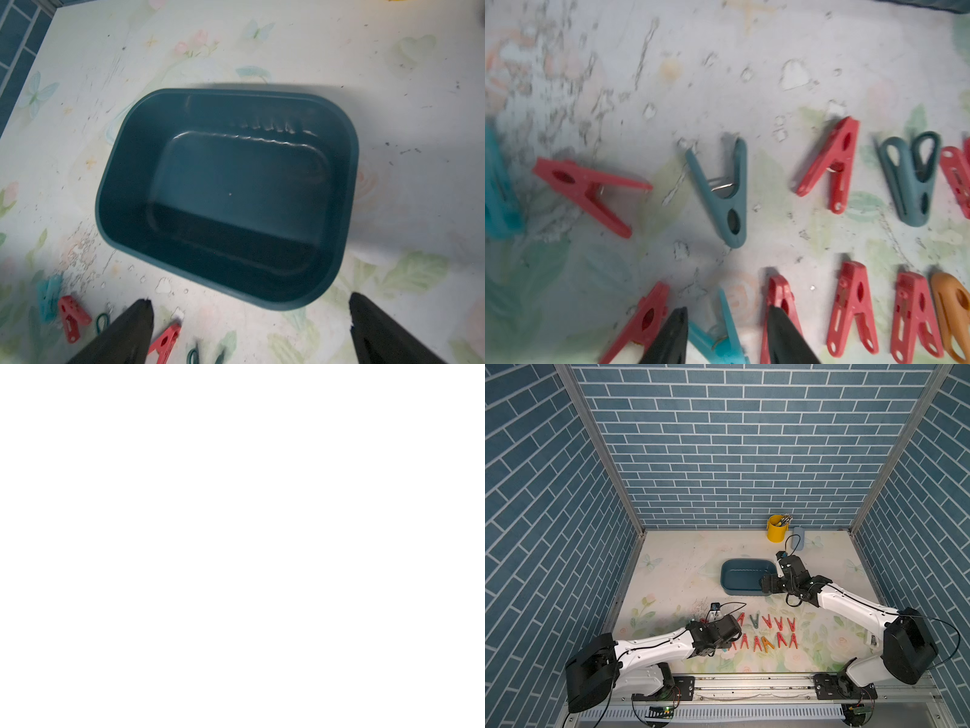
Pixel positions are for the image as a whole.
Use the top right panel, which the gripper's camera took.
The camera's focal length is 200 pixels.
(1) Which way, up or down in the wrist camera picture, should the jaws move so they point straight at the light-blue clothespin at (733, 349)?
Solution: Move the hand down.
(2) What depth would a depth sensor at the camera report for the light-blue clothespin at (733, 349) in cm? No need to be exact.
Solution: Estimated at 12 centimeters.
